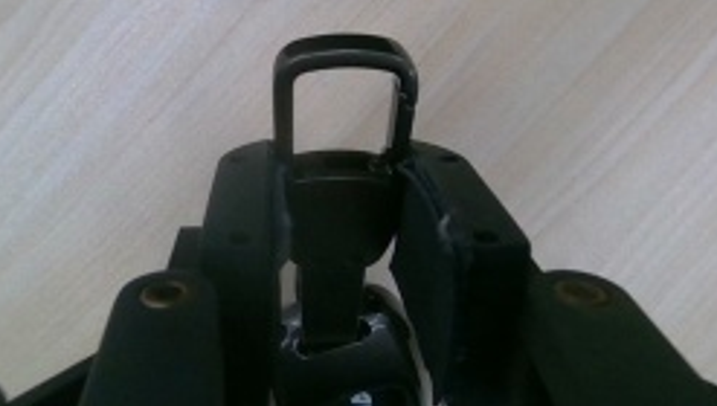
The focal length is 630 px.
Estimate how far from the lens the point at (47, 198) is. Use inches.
It's roughly 6.8 inches from the lens.
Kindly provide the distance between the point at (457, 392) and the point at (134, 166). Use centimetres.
Estimated: 12.5 centimetres.
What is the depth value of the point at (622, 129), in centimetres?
20.0 centimetres from the camera.
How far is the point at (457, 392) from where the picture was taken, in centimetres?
Looks like 8.4 centimetres.
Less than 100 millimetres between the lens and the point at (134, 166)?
no
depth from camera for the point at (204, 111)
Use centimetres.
The point at (204, 111) sits about 17.8 centimetres away.
